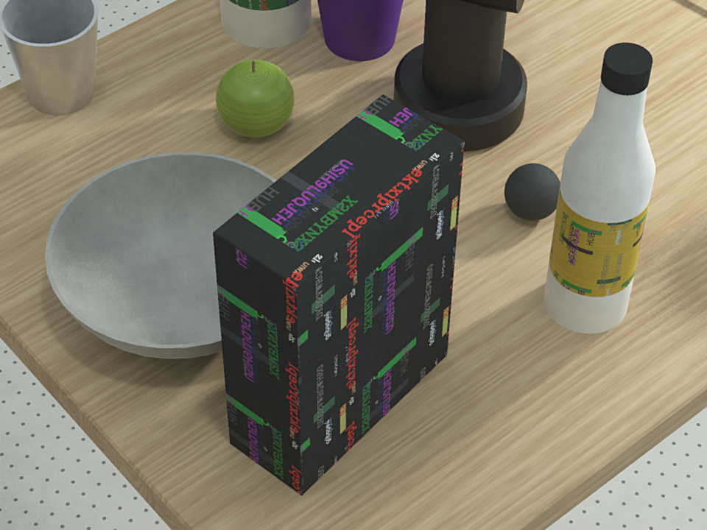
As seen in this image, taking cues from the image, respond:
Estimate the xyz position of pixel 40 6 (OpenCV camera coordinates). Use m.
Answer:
(-0.246, -0.203, 1.305)

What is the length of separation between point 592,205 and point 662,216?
0.187 m

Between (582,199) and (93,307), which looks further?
(93,307)

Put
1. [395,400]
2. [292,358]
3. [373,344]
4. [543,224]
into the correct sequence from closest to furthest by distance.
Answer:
[292,358], [373,344], [395,400], [543,224]

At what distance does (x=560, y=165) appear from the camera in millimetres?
1283

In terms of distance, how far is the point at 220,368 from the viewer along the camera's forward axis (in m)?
1.149

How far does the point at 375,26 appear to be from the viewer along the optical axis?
1.329 m

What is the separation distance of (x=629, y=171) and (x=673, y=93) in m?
0.299

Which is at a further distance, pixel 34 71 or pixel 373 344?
pixel 34 71

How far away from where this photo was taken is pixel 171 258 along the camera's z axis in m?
1.211

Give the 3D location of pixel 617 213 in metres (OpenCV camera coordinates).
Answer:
(0.172, -0.033, 1.080)

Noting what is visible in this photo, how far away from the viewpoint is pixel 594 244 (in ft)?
3.618

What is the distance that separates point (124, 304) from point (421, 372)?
8.61 inches

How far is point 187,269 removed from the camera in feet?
3.948

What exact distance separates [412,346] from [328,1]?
0.345m

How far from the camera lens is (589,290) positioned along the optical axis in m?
1.138

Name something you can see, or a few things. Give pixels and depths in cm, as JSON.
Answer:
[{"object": "ball", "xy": [532, 191], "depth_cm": 121.3}, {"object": "bottle", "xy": [603, 201], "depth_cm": 107.2}]

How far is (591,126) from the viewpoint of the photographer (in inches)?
41.72
